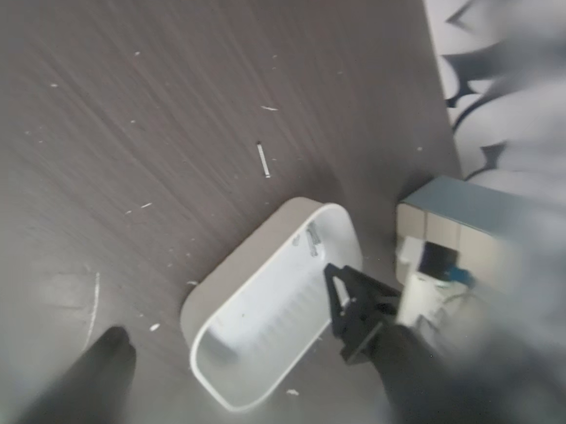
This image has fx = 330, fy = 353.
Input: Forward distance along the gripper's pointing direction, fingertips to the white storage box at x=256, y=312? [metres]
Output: 0.254
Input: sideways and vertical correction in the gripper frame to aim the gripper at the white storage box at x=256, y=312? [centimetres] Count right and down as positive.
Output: [1.5, 28.2]
